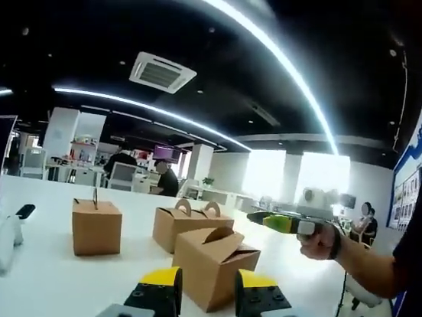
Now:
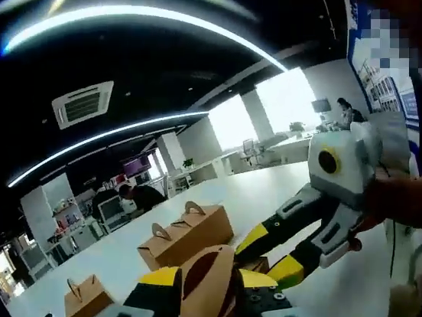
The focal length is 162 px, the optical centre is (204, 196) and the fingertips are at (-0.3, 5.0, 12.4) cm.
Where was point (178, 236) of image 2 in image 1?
[196, 217]
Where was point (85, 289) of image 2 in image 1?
[102, 205]
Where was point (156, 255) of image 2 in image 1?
[175, 218]
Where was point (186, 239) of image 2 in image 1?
[202, 222]
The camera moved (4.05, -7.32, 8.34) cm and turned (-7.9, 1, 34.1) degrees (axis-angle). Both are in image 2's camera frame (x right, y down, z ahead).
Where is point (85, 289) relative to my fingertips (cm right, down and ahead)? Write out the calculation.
Same point in image 1: (102, 205)
Lens distortion: too large to triangulate
Estimated depth ~ 19.4 cm
Right of the camera ~ -21.4 cm
Down from the camera ~ 16.8 cm
Offset = (right, down, depth) - fingertips = (-21.4, 16.8, 19.4) - (-0.3, 5.0, 12.4) = (-21.1, 11.8, 7.0) cm
Between the fingers? no
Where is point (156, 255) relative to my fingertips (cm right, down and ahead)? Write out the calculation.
Same point in image 1: (175, 218)
Lens distortion: too large to triangulate
Estimated depth ~ 25.7 cm
Right of the camera ~ -8.2 cm
Down from the camera ~ 10.1 cm
Offset = (right, down, depth) - fingertips = (-8.2, 10.1, 25.7) - (-0.3, 5.0, 12.4) = (-7.9, 5.1, 13.3) cm
Between the fingers? no
